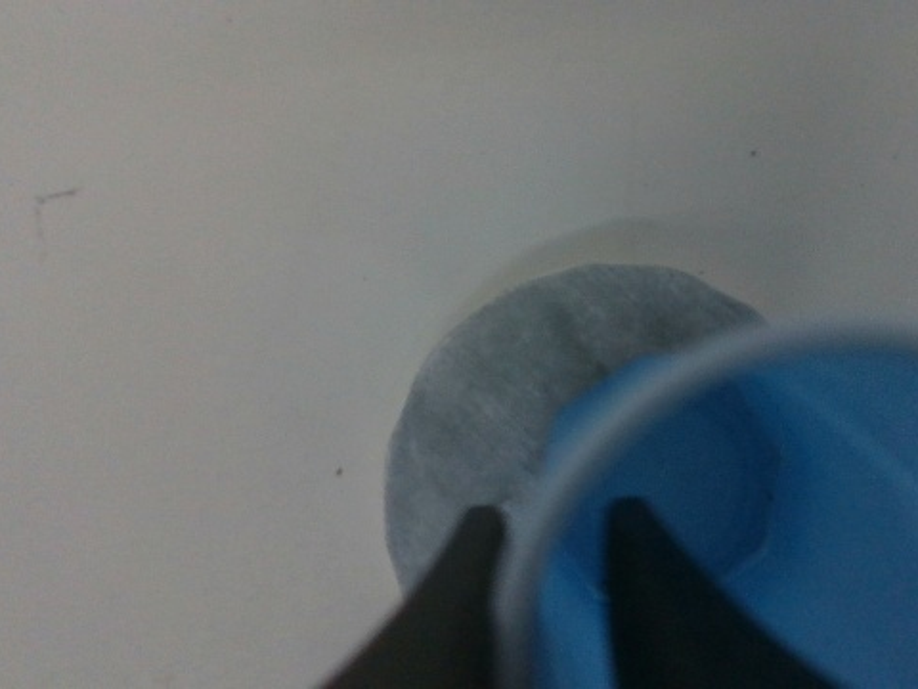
Estimate depth: the cup near <878, 517>. In inches, please. No need to be exact. Answer in a sentence. I'd estimate 7 inches.
Does the direction the gripper faces take it within 2 inches of the cup near <878, 517>? No.
